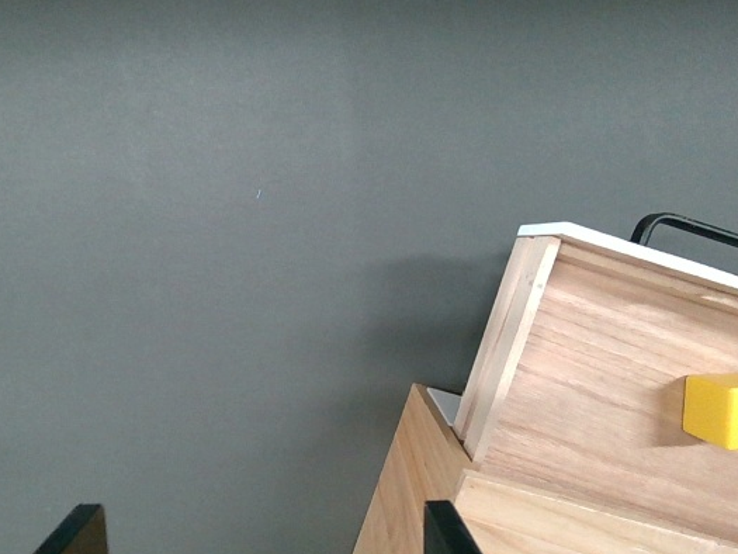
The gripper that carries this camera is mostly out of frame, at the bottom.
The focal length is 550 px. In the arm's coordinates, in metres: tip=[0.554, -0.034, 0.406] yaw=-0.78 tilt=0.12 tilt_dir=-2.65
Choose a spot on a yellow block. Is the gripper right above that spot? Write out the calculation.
Yellow block: pixel (714, 414)
Spot straight below the gripper: (305, 313)
Gap right in the picture: about 0.321 m
Gap up in the picture: about -0.056 m
Picture right, in the arm's axes = (cos(yaw), sin(yaw)) = (cos(-0.78), sin(-0.78)) = (0.711, -0.703)
Picture up, in the arm's axes = (-sin(yaw), cos(yaw)) = (0.703, 0.711)
Move = gap right * picture right + gap up * picture up = 0.321 * (0.711, -0.703) + (-0.056) * (0.703, 0.711) = (0.189, -0.265) m
Target = tip + move = (0.554, -0.034) + (0.189, -0.265) = (0.743, -0.299) m
Length of the move = sqrt(0.189^2 + (-0.265)^2) = 0.325 m
Lined up (within 0.02 m)? 0.325 >= 0.02, so no
